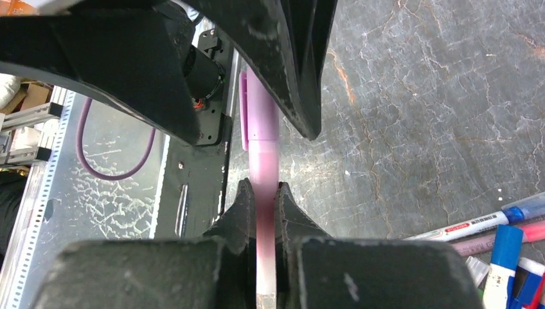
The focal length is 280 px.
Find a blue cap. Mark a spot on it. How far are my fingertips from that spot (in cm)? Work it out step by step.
Where the fingertips would meet: at (268, 186), depth ~ 15.0 cm
Blue cap: at (506, 251), depth ~ 20.5 cm
Forward = object depth - fingertip depth = 20.5 - 15.0 = 5.5 cm
Right of the fingertips ~ 17.6 cm
Down from the fingertips ~ 5.4 cm
Distance = sqrt(forward**2 + right**2 + down**2) = sqrt(5.5**2 + 17.6**2 + 5.4**2) = 19.2 cm
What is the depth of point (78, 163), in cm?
56.4
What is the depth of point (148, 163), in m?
0.456
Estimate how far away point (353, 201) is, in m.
0.289
